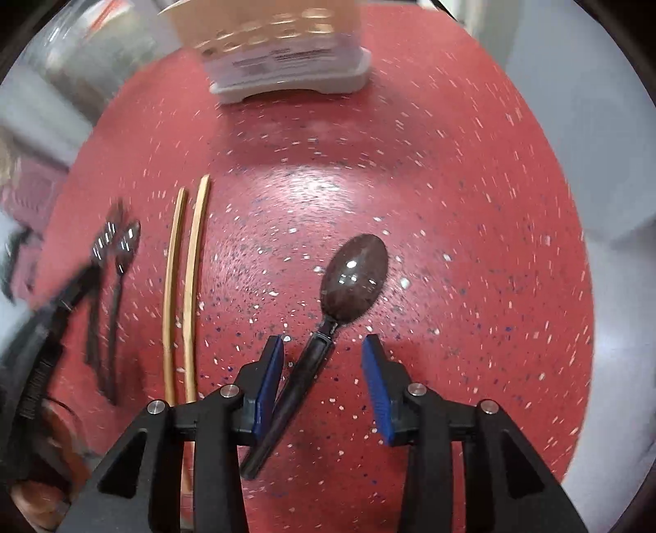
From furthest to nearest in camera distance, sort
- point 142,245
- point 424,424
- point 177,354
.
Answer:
point 142,245 > point 177,354 > point 424,424

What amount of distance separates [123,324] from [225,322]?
10.1cm

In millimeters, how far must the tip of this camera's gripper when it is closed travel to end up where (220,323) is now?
62

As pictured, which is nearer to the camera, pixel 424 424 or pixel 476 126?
pixel 424 424

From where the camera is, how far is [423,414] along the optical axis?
0.065m

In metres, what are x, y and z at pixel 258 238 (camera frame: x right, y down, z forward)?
(-0.037, -0.025, 0.147)

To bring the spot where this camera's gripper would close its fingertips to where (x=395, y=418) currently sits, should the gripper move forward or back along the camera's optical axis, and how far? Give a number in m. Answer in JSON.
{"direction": "back", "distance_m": 0.061}

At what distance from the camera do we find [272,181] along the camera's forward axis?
0.156 m

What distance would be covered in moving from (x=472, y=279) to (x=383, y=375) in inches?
3.08

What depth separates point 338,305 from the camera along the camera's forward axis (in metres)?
0.126

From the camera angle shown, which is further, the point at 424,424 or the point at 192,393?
the point at 192,393

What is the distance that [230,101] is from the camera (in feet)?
0.598

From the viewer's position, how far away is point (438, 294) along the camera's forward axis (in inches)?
4.86

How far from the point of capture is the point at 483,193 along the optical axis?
0.430 feet

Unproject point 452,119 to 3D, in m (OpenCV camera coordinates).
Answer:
(0.102, -0.125, 0.147)

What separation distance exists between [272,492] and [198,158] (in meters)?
0.250

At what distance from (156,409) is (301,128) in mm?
190

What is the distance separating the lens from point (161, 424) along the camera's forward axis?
57mm

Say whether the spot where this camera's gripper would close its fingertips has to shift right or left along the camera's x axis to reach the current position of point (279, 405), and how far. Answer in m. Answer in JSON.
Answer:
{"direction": "left", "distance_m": 0.023}

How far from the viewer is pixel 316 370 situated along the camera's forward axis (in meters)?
0.123

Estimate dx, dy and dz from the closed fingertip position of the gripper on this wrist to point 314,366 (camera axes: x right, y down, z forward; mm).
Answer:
(-4, 7, -6)

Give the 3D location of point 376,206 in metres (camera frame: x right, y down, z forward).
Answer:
(0.032, -0.043, 0.140)

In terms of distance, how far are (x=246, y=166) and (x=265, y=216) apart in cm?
4.8

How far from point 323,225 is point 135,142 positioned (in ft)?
0.903

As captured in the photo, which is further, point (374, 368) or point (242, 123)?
point (242, 123)

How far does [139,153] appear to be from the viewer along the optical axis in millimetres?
202

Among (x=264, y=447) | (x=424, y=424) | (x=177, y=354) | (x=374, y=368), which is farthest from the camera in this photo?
(x=177, y=354)
